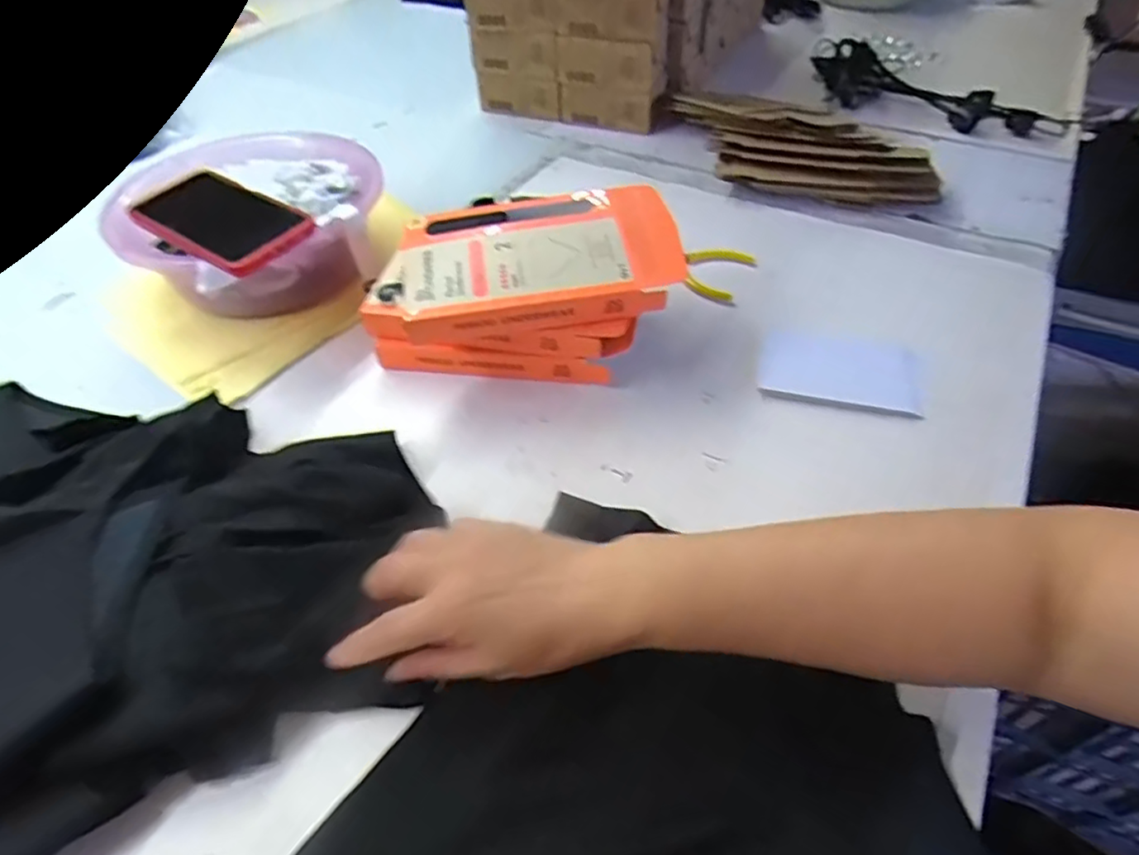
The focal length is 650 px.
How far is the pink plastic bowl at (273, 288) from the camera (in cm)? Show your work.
Opposite edges: (97, 224), (366, 224)
Physical size ≈ 25.0 cm
Apparent size = 366 − 97 = 269 px
Distance = focal length × physical size ÷ apparent size = 650 × 25.0 ÷ 269 = 60.4 cm
